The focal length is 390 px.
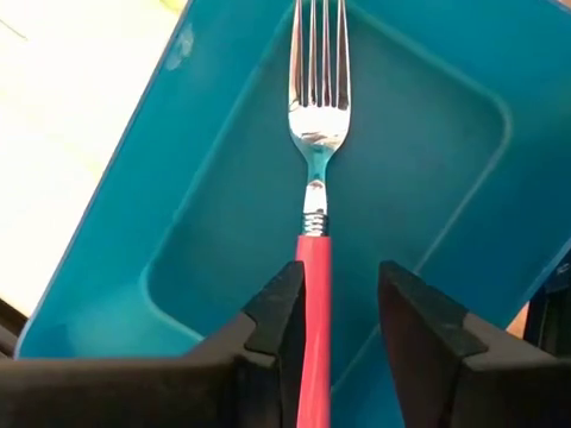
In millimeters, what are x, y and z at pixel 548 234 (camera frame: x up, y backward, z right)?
(-6, -112, 80)

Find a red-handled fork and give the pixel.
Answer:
(317, 178)

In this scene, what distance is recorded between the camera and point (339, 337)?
186 mm

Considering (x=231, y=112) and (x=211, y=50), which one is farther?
(x=231, y=112)

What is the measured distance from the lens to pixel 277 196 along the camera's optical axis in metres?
0.180

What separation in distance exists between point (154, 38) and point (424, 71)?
0.120 meters

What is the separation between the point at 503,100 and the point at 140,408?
0.554ft

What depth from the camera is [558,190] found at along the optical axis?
0.389ft

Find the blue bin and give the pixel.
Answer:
(550, 155)

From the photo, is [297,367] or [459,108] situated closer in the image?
[297,367]

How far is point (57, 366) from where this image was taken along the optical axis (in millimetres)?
37

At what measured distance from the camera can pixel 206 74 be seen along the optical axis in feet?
0.462

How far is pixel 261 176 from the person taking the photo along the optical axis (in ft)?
0.588

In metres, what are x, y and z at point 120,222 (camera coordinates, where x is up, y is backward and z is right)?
(-0.003, -0.148, -0.061)

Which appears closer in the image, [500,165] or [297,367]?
[297,367]

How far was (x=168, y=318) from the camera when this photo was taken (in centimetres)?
19.9

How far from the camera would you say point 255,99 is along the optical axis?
17.3 centimetres

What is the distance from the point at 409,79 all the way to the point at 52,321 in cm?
16.4

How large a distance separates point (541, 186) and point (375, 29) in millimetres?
91
